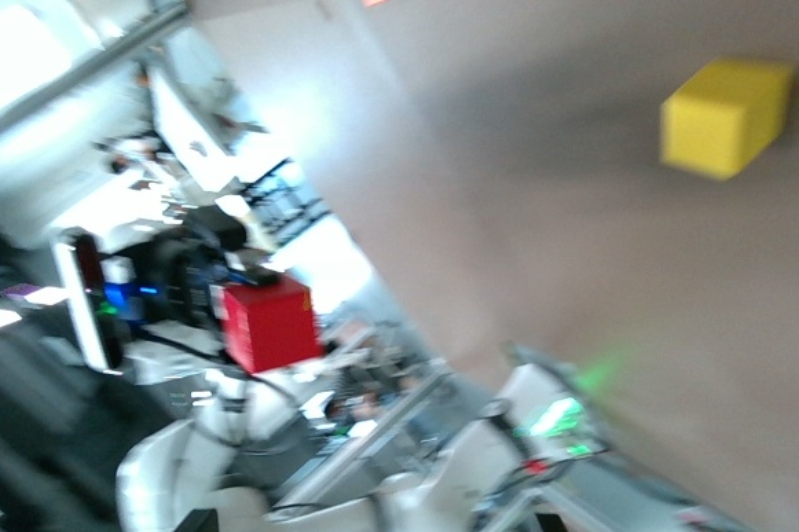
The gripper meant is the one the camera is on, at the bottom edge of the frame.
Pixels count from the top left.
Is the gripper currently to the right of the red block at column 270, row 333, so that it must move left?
Yes.
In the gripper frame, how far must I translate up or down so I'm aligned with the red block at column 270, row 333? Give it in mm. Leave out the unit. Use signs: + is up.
36
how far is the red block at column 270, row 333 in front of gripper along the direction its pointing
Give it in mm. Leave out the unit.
204
